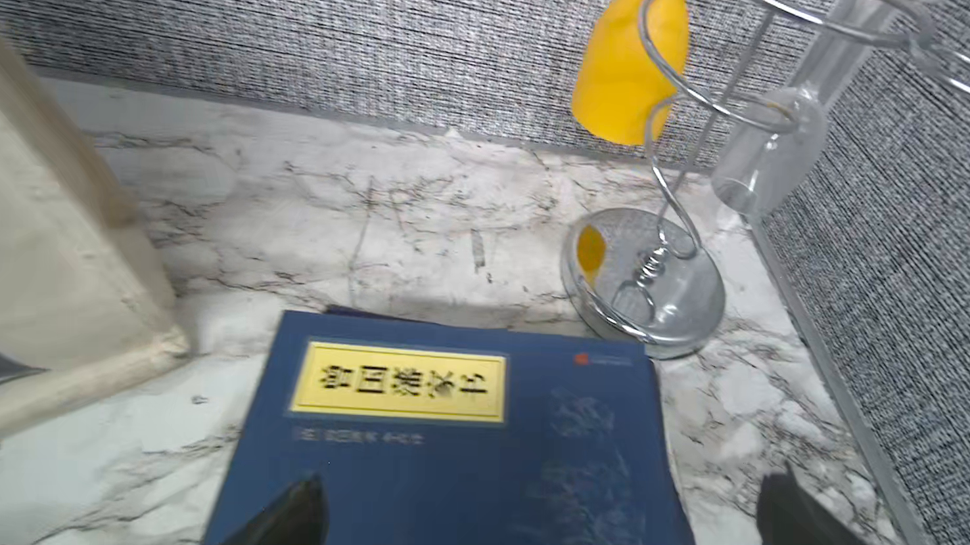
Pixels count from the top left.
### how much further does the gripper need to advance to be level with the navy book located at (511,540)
61 millimeters

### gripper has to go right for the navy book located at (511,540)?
no

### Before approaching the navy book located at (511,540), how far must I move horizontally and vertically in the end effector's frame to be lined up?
17 millimeters to the left; 106 millimeters down

